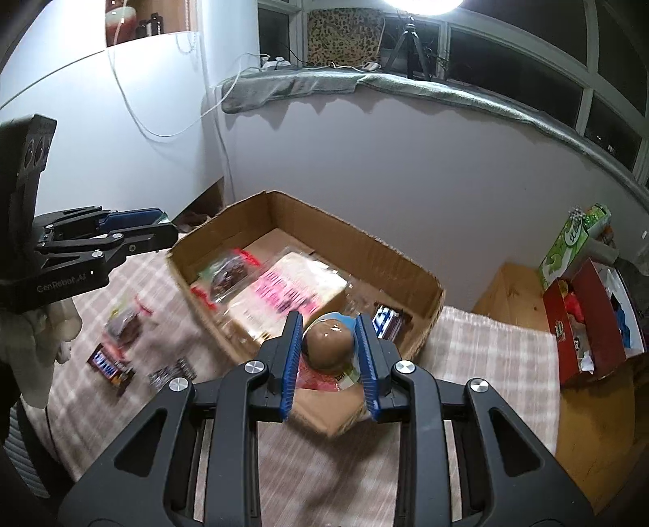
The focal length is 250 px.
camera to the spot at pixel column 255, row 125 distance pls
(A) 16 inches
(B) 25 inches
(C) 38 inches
B
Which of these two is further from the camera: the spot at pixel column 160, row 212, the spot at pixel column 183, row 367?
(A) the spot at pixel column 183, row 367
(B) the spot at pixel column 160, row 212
A
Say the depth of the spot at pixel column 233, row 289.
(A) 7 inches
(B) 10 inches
B
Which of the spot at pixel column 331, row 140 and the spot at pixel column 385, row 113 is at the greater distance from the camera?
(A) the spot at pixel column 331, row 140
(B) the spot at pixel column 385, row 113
A
